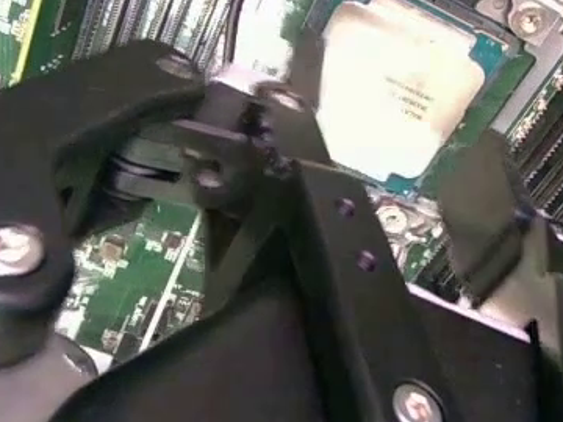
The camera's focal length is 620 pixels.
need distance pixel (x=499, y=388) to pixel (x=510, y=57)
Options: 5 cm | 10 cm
10 cm
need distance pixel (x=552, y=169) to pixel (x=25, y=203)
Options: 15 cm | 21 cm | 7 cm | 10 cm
15 cm
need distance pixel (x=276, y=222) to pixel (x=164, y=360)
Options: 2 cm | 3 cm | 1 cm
3 cm
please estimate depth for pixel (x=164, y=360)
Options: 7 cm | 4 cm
7 cm
